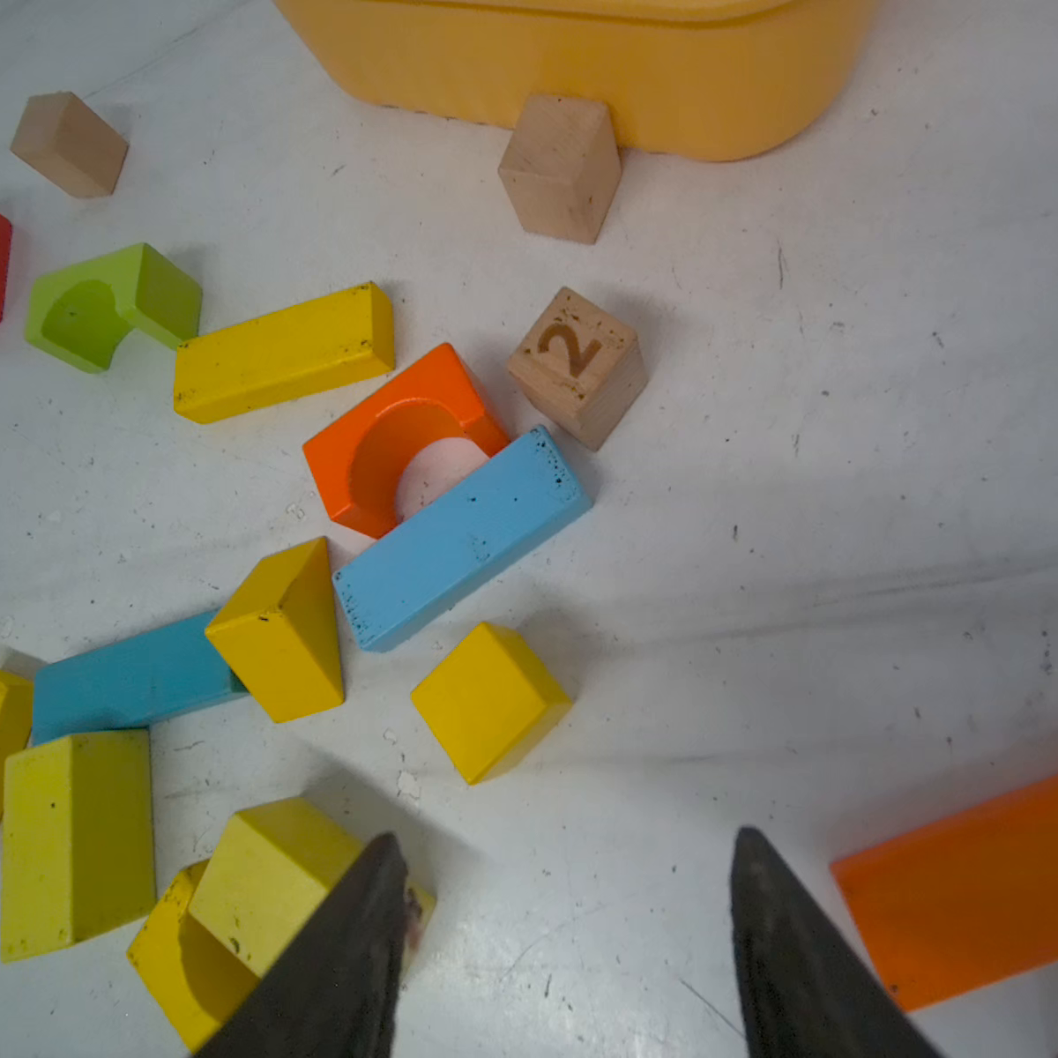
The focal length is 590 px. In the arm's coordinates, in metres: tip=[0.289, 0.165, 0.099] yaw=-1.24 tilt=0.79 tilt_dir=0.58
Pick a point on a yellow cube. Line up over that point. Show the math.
Yellow cube: at (489, 703)
Going straight down, the gripper lands at: (634, 802)
Offset right in the image ≈ -0.035 m
Offset up in the image ≈ 0.025 m
Image right, in the arm's axes = (cos(yaw), sin(yaw)) = (cos(-1.24), sin(-1.24)) = (0.325, -0.946)
Image up, in the arm's axes = (-sin(yaw), cos(yaw)) = (0.946, 0.325)
Move = offset right · image right + offset up · image up = -0.035 · (0.325, -0.946) + 0.025 · (0.946, 0.325) = (0.012, 0.041) m
Goal = tip + move = (0.289, 0.165) + (0.012, 0.041) = (0.301, 0.206) m
Distance to move = √(0.012² + 0.041²) = 0.043 m
Already lined up (within 0.02 m)? 0.043 ≥ 0.02, so no
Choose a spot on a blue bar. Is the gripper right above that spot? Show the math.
Blue bar: at (459, 541)
Going straight down, the gripper lands at: (634, 802)
Offset right in the image ≈ -0.052 m
Offset up in the image ≈ 0.072 m
Image right, in the arm's axes = (cos(yaw), sin(yaw)) = (cos(-1.24), sin(-1.24)) = (0.325, -0.946)
Image up, in the arm's axes = (-sin(yaw), cos(yaw)) = (0.946, 0.325)
Move = offset right · image right + offset up · image up = -0.052 · (0.325, -0.946) + 0.072 · (0.946, 0.325) = (0.051, 0.073) m
Goal = tip + move = (0.289, 0.165) + (0.051, 0.073) = (0.340, 0.238) m
Distance to move = √(0.051² + 0.073²) = 0.089 m
Lined up (within 0.02 m)? 0.089 ≥ 0.02, so no
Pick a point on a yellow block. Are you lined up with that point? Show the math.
Yellow block: at (313, 346)
Going straight down, the gripper lands at: (634, 802)
Offset right in the image ≈ -0.115 m
Offset up in the image ≈ 0.146 m
Image right, in the arm's axes = (cos(yaw), sin(yaw)) = (cos(-1.24), sin(-1.24)) = (0.325, -0.946)
Image up, in the arm's axes = (-sin(yaw), cos(yaw)) = (0.946, 0.325)
Move = offset right · image right + offset up · image up = -0.115 · (0.325, -0.946) + 0.146 · (0.946, 0.325) = (0.101, 0.156) m
Goal = tip + move = (0.289, 0.165) + (0.101, 0.156) = (0.390, 0.321) m
Distance to move = √(0.101² + 0.156²) = 0.186 m
Lined up (within 0.02 m)? 0.186 ≥ 0.02, so no
